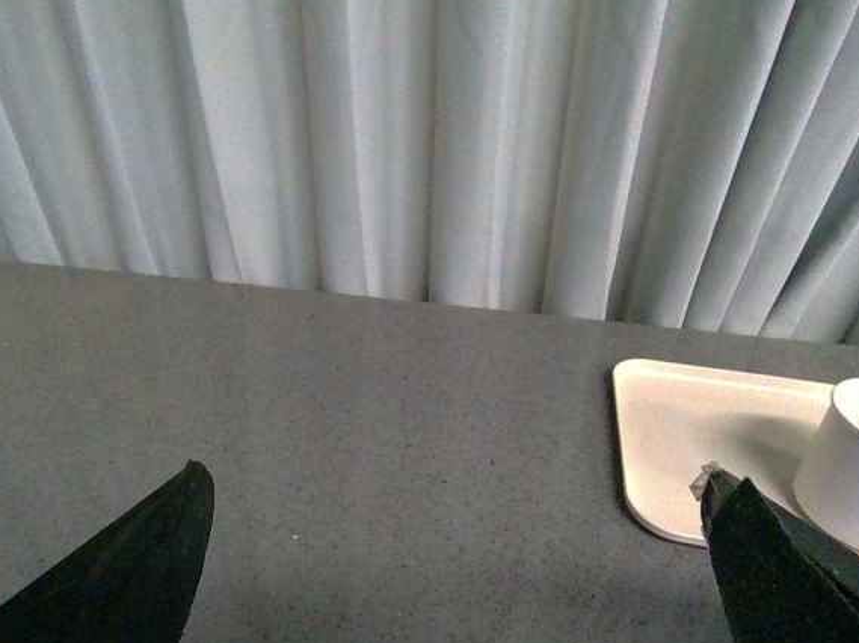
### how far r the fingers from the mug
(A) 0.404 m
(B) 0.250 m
A

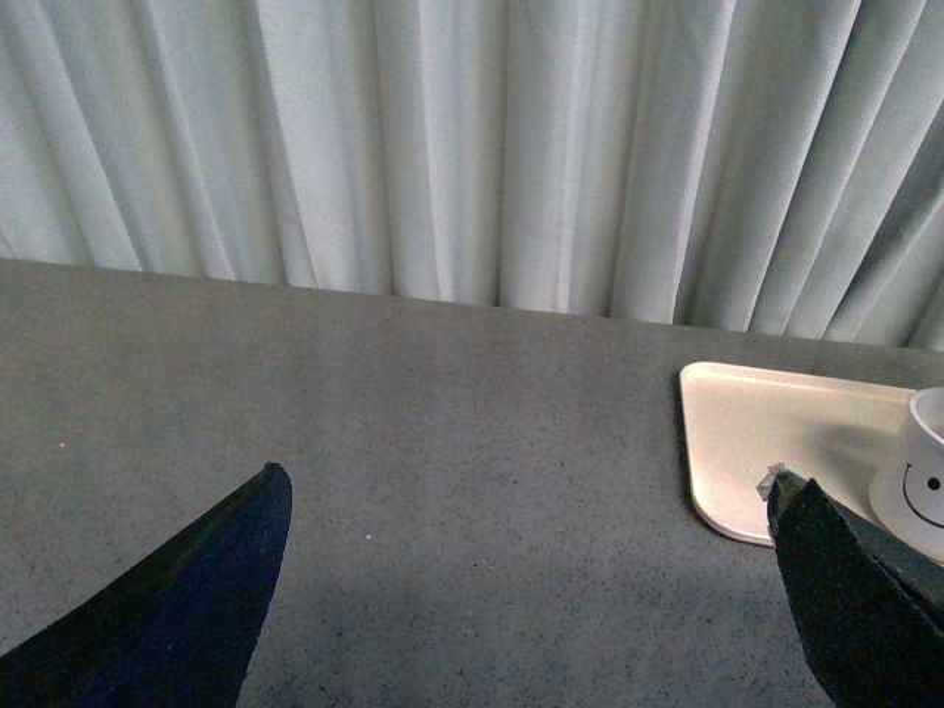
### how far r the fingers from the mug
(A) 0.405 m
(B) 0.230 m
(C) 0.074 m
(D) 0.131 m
A

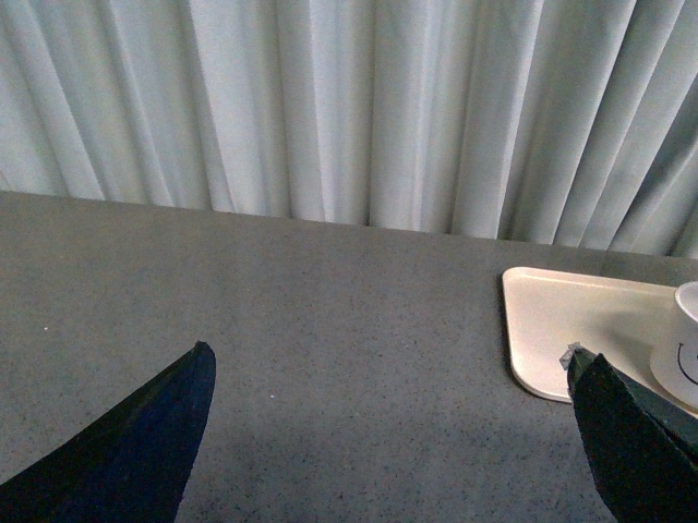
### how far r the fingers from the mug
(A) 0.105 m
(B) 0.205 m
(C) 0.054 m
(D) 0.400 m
D

